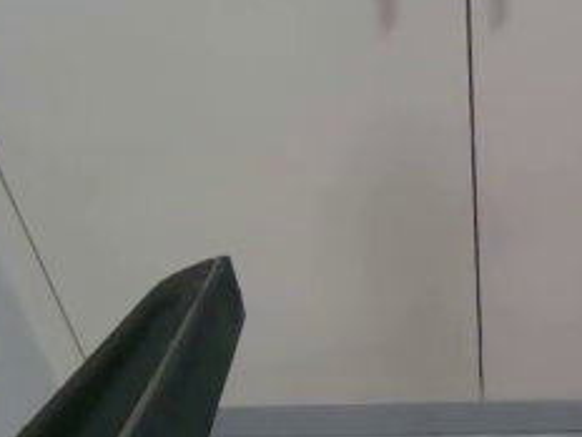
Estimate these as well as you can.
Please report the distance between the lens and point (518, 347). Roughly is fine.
812 millimeters
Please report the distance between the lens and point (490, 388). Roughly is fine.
854 millimeters
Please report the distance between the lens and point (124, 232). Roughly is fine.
792 millimeters
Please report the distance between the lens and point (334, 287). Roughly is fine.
797 millimeters
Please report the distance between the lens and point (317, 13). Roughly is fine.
647 millimeters
